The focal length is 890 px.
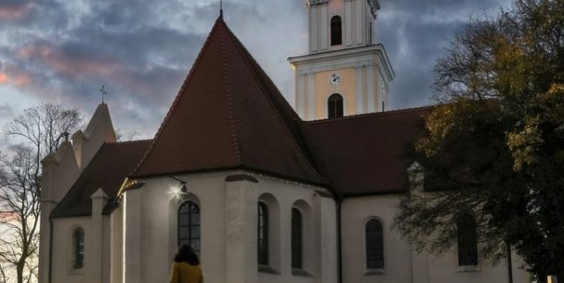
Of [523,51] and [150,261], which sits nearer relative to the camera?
[523,51]

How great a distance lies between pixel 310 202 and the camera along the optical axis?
112ft

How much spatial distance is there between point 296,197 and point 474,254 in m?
6.98

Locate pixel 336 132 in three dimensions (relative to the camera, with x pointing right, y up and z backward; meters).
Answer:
(2.42, 0.39, -39.62)

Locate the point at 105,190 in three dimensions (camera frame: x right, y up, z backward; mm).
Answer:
(-8028, -2219, -40434)

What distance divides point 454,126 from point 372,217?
9.64 metres

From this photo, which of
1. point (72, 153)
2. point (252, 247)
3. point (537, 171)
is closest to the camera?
point (537, 171)

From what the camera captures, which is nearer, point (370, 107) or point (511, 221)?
point (511, 221)

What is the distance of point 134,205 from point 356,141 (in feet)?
35.7

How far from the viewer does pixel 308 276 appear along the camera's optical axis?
33387mm

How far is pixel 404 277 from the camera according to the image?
3490 cm

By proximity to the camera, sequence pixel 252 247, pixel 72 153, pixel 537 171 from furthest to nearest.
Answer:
pixel 72 153 → pixel 252 247 → pixel 537 171

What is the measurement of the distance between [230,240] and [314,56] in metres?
21.7

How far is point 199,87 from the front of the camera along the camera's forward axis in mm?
34053

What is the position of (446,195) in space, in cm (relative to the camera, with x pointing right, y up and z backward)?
(530, -175, -2908)

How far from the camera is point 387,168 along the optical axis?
36752mm

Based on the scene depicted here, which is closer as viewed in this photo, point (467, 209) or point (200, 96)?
point (467, 209)

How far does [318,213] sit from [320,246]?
3.99ft

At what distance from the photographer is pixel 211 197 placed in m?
31.4

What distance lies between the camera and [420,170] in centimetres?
3211

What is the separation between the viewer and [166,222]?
3202cm

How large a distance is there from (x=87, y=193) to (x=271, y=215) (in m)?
11.8

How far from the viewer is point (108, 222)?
127 feet
